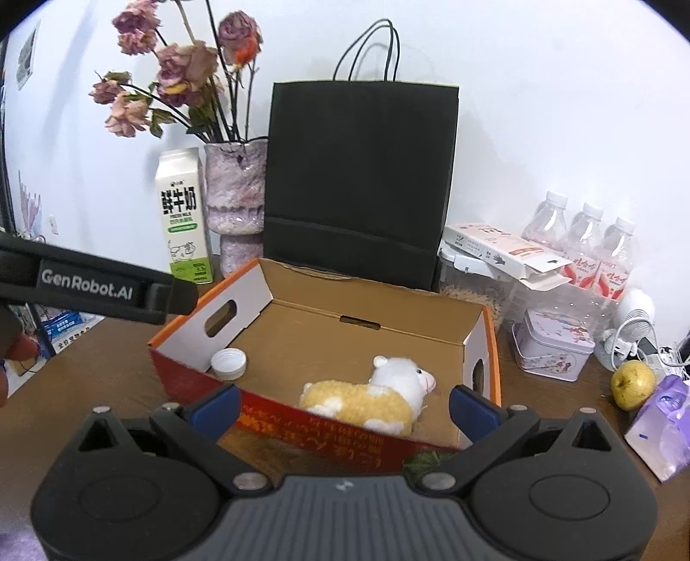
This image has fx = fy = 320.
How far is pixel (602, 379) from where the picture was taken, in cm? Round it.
36
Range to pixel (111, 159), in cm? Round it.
66
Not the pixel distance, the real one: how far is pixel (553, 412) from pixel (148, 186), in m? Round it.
0.93
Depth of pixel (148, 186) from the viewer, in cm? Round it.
65
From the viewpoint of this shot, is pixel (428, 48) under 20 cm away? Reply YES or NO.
NO
